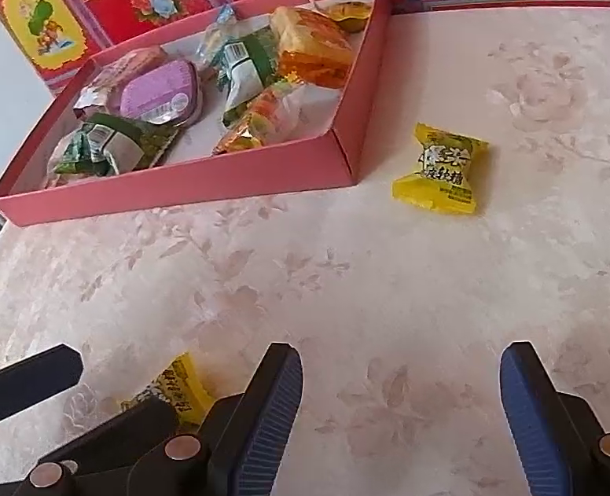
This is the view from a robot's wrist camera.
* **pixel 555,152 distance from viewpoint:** 7.1 inches.
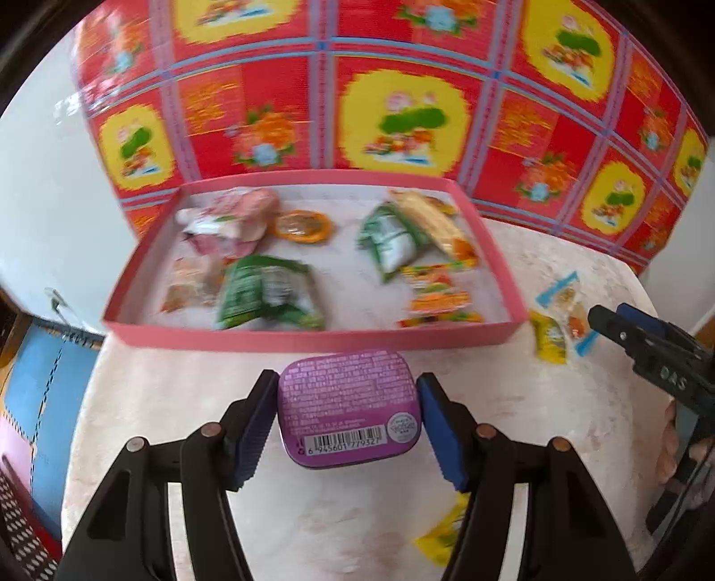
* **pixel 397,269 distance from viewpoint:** 7.5 inches.
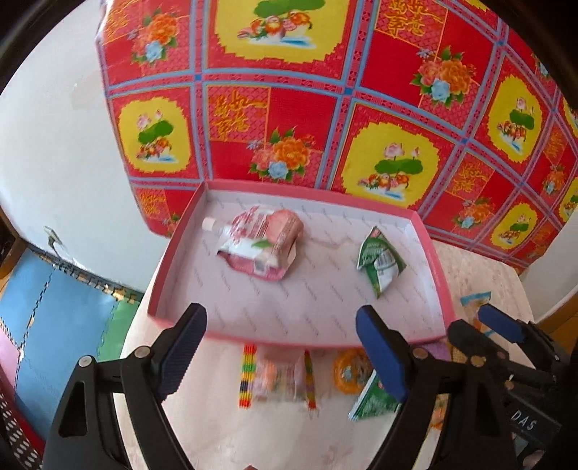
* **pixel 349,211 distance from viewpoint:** 10.5 inches.
